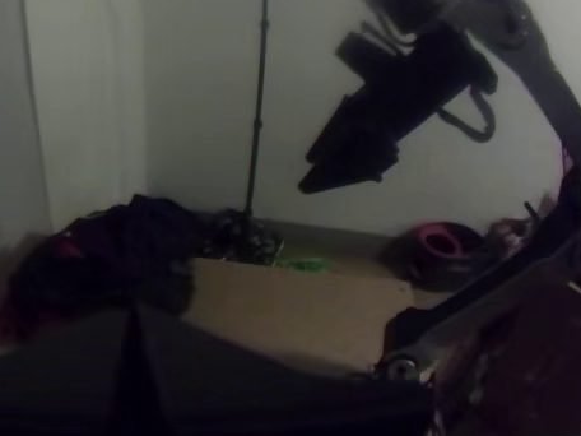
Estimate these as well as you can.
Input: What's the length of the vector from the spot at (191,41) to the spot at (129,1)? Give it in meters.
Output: About 0.325 m, straight-line.
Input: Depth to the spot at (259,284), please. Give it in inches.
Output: Depth: 29.9 in.
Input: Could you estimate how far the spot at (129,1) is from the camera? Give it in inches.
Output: The depth is 58.5 in.
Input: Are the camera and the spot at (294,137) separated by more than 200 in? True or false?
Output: False
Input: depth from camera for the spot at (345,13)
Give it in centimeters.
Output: I'd estimate 168.1 cm.
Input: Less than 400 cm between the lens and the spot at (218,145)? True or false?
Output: True
